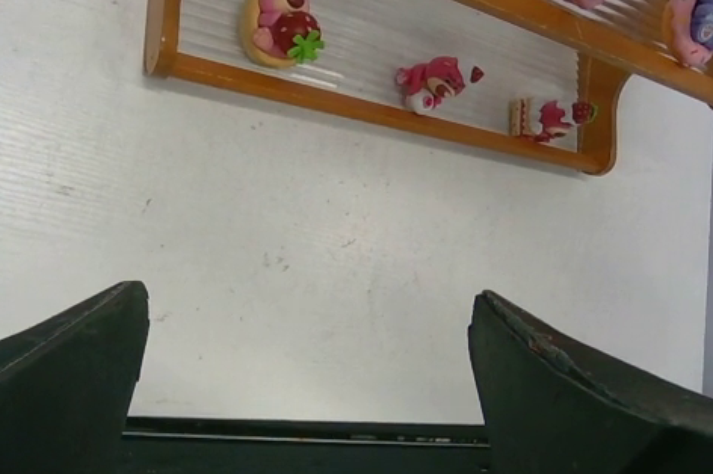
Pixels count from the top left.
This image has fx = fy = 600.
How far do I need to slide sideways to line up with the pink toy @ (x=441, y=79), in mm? Right 93 mm.
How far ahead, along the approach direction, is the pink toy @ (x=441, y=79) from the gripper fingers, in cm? 31.9 cm.
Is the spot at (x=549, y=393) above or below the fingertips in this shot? Below.
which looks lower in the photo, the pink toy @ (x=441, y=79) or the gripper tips The gripper tips.
